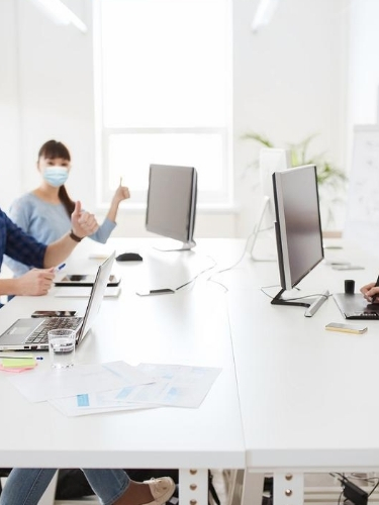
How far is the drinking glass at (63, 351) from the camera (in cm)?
184.2
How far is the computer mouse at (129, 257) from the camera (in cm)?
347.1
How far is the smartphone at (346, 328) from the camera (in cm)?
211.3
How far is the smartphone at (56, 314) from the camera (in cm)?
233.2
